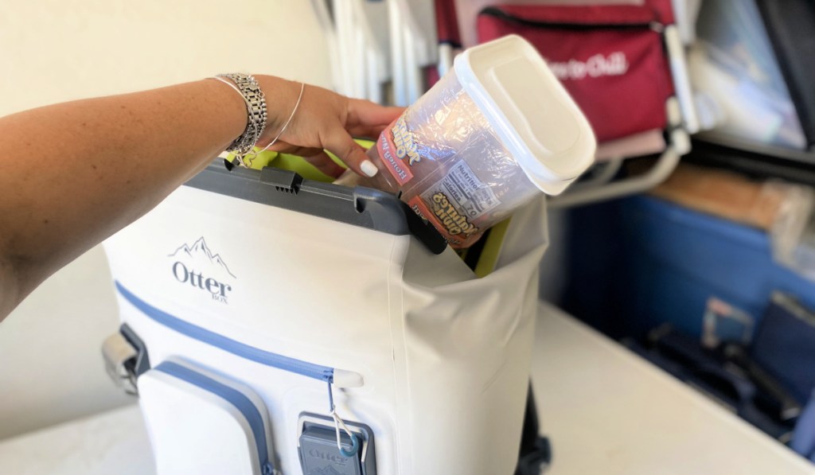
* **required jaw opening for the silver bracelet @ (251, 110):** 1.5cm
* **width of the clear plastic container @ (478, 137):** 11.2cm
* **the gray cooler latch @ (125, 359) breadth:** 4.3cm
